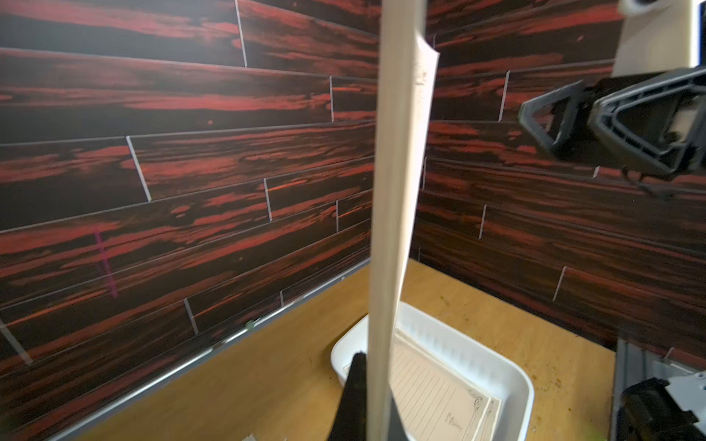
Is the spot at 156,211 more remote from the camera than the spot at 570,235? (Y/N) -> N
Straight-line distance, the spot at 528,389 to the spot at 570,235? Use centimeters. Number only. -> 37.6
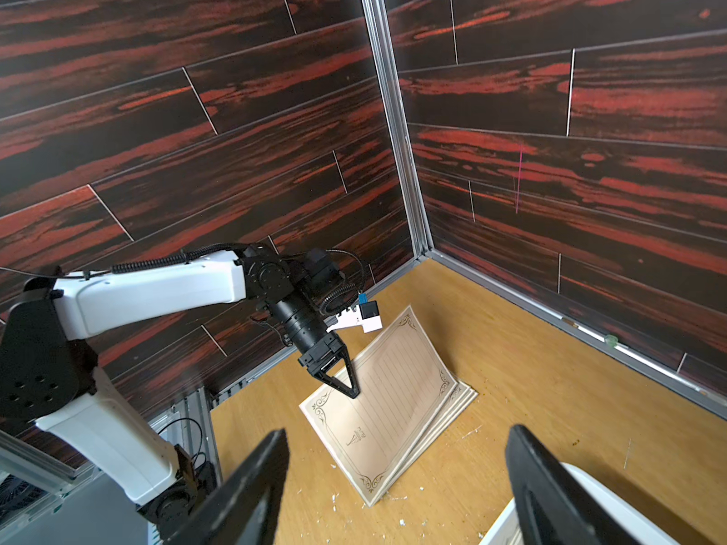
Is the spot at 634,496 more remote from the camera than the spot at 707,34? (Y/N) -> Y
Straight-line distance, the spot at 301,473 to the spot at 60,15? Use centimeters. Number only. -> 77.7
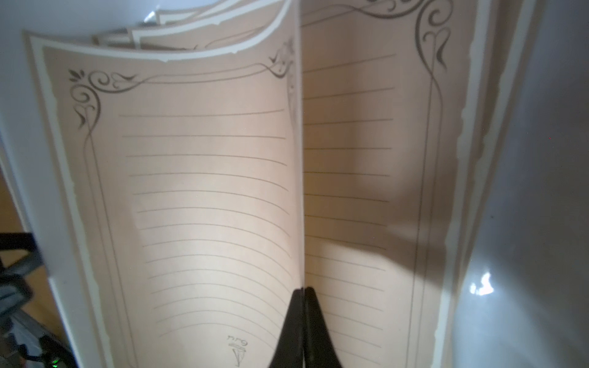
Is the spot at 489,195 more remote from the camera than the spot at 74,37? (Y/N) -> N
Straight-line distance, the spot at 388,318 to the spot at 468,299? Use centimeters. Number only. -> 3.9
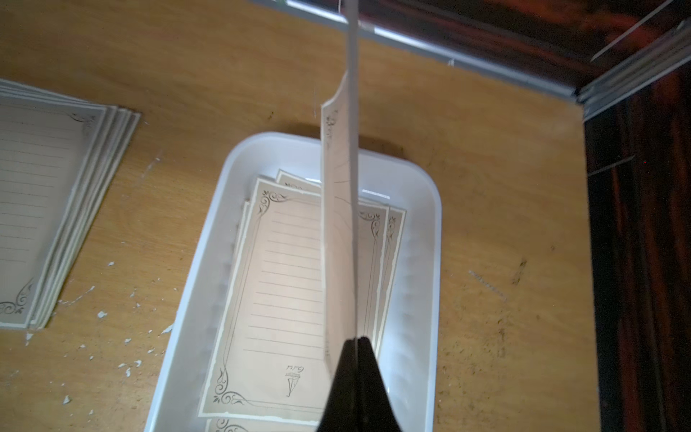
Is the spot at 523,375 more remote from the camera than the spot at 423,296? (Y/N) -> Y
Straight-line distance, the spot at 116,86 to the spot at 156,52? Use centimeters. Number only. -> 7.1
